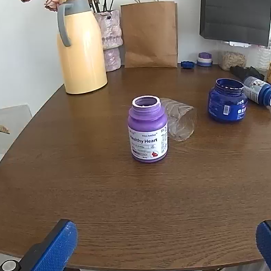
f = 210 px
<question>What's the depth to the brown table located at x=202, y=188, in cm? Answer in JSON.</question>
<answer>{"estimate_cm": 31.3}</answer>
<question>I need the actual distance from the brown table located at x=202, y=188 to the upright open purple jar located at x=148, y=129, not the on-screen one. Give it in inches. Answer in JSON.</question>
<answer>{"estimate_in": 4.6}</answer>
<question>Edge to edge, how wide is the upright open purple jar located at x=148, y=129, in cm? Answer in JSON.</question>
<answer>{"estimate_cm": 5.9}</answer>
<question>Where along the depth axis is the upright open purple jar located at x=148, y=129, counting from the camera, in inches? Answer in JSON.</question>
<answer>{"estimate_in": 12.2}</answer>
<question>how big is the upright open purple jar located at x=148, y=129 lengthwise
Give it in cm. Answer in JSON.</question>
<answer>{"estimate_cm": 10.8}</answer>
